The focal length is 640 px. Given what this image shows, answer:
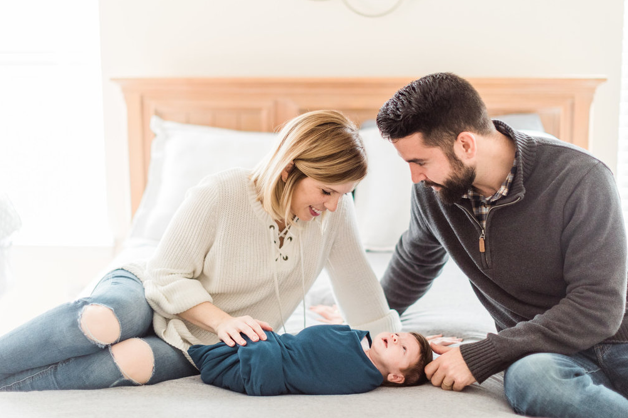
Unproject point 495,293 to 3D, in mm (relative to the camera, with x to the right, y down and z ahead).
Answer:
(425, 199, 1492)

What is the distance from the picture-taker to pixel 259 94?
103 inches

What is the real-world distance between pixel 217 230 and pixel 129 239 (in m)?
0.98

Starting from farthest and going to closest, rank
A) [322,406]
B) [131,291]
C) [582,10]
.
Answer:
[582,10] → [131,291] → [322,406]

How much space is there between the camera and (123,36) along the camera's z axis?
2.71m

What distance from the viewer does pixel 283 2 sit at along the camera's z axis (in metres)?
2.63

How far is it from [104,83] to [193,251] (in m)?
1.56

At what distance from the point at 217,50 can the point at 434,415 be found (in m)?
1.97

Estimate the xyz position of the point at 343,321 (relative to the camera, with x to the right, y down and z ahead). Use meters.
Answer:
(0.08, 0.32, 1.79)

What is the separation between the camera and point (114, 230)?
2892 mm

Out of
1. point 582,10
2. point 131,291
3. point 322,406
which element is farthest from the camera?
point 582,10

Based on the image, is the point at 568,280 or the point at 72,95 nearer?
the point at 568,280

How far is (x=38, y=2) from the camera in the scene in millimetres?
2781

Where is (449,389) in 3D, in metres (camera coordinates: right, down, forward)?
(0.28, 0.37, 1.30)

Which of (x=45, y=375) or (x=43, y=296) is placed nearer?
(x=45, y=375)

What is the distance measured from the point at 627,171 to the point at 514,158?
1557 mm

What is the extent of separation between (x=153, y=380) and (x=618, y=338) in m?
0.98

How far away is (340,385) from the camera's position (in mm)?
1292

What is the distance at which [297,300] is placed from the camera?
165cm

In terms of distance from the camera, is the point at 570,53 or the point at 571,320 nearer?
the point at 571,320

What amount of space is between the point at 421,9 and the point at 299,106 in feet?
2.10

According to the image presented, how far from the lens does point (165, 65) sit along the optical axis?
2.73 m

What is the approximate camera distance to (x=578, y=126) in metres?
2.52
